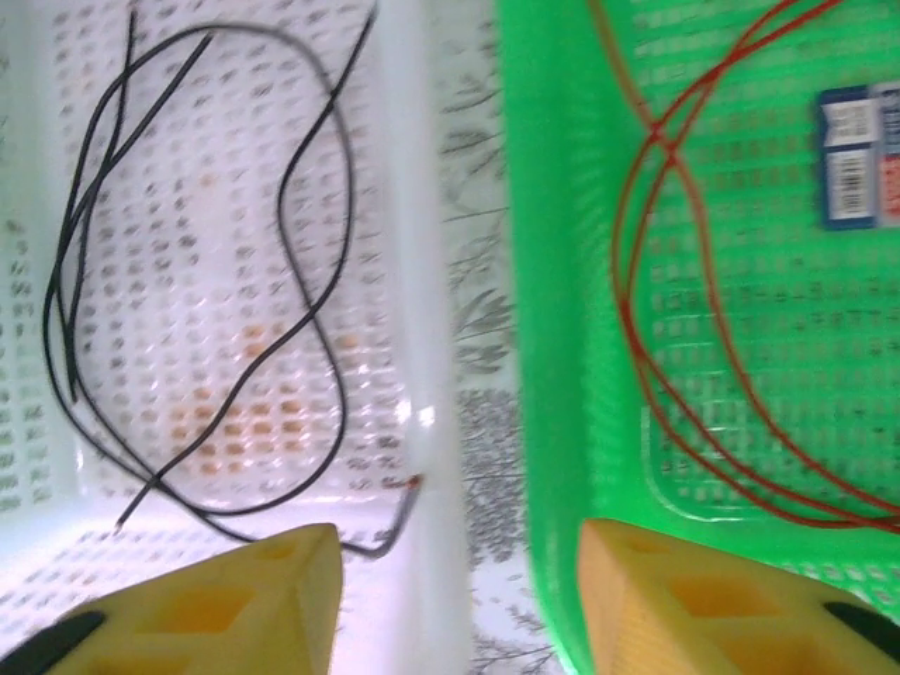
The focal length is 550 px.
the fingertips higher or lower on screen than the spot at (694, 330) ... lower
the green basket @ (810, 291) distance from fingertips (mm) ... 194
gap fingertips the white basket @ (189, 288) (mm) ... 230
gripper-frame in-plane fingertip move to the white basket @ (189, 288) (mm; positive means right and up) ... [-131, -21]
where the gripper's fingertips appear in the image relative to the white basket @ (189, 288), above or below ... below
